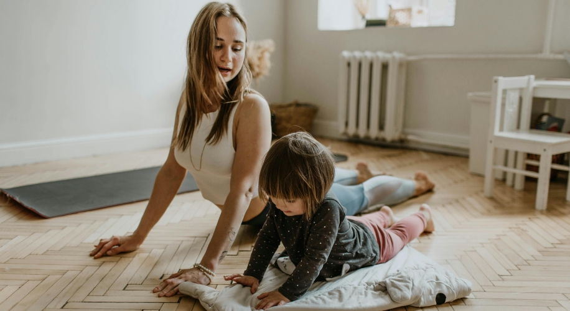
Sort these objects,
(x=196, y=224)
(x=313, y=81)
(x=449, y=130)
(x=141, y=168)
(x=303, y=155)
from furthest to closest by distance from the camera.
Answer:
(x=313, y=81) → (x=449, y=130) → (x=141, y=168) → (x=196, y=224) → (x=303, y=155)

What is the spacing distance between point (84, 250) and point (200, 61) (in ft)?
2.94

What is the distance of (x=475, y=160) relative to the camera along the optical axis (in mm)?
3068

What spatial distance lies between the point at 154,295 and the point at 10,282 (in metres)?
0.50

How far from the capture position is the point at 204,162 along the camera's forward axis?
1662 mm

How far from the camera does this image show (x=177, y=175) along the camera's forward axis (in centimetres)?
178

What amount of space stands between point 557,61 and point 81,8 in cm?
320

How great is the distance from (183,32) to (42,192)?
1913 millimetres

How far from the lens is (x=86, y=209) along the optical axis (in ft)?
7.57

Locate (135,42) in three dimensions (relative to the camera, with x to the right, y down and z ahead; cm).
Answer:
(-115, -87, 366)

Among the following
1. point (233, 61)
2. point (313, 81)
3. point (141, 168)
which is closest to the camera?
point (233, 61)

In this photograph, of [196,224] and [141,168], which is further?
[141,168]

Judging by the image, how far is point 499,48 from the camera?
3289 mm

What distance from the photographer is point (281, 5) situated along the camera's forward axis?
15.1ft

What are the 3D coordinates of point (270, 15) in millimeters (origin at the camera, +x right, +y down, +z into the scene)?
(-133, -1324, 4512)

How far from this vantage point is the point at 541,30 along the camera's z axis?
308cm

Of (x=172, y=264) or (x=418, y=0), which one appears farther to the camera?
(x=418, y=0)

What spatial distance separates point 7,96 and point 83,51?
60 centimetres

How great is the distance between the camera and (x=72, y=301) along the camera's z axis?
144 centimetres

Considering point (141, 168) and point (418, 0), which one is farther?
point (418, 0)

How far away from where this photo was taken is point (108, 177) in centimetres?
288

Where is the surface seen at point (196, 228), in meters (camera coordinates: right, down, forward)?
(-0.39, 0.32, 2.11)

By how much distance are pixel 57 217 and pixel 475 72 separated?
2.87 metres
